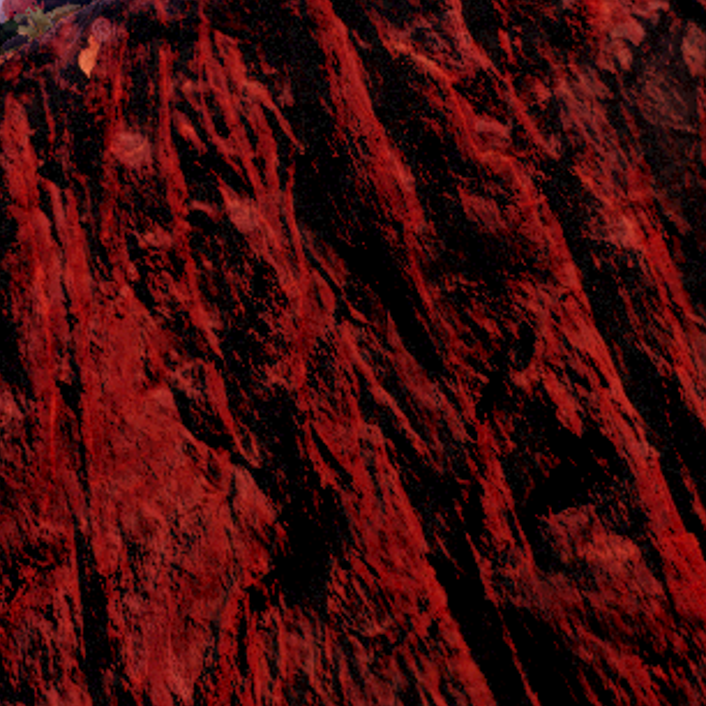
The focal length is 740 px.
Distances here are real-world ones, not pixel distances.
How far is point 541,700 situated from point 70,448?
1.67m

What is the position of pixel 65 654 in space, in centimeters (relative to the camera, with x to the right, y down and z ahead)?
(-96, 99, 240)

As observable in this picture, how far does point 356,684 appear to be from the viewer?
2.22m

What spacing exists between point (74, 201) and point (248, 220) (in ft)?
2.73

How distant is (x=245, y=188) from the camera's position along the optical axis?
2504 millimetres

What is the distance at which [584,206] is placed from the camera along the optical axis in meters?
2.27

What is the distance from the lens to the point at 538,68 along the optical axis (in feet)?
7.80

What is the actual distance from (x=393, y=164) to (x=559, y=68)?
584mm

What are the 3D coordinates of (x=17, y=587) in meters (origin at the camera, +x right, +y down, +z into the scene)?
(-1.18, 0.81, 2.49)

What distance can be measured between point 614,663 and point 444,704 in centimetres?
48

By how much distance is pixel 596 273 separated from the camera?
88.5 inches

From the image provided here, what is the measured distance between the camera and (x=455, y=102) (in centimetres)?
242

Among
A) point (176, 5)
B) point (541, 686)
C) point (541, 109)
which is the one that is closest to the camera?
point (541, 686)

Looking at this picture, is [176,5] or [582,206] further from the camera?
[176,5]

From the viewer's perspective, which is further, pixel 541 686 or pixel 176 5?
pixel 176 5

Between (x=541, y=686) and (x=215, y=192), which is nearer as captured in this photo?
(x=541, y=686)

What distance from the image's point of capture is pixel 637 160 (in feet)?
7.53

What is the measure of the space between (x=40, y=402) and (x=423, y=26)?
1904 mm

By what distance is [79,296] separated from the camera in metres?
2.68

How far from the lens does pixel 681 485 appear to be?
7.19 feet

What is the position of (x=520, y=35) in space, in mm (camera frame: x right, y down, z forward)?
(529, -1035, 2425)

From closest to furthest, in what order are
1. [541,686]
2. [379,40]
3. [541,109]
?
[541,686], [541,109], [379,40]

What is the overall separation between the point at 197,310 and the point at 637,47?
164 centimetres
